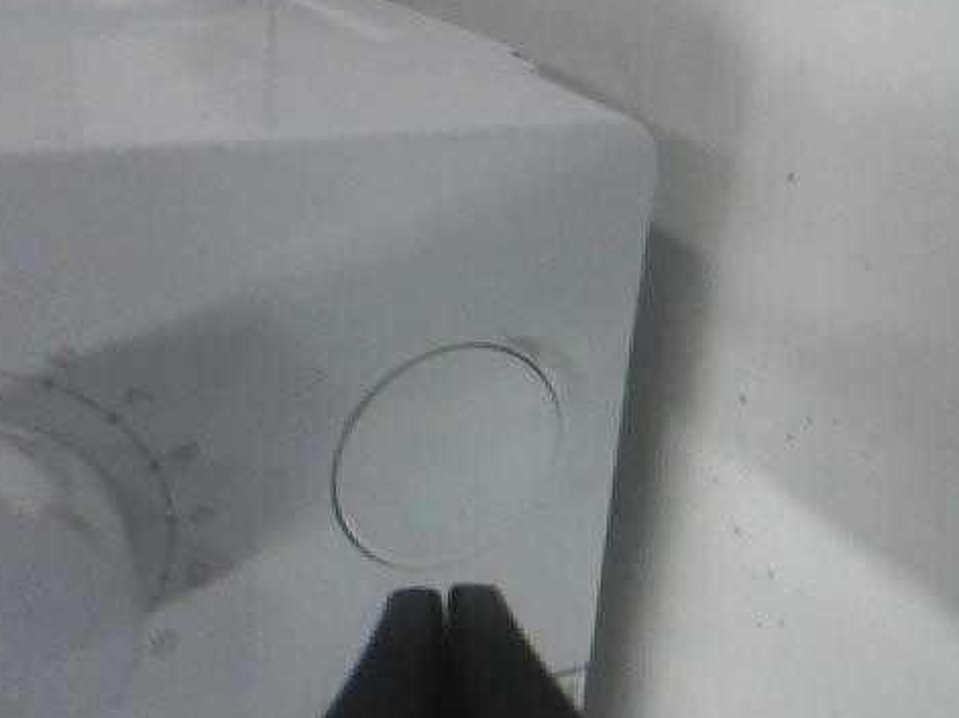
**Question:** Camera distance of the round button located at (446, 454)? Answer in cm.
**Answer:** 14.2 centimeters

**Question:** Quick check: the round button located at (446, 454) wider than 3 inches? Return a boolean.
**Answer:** false

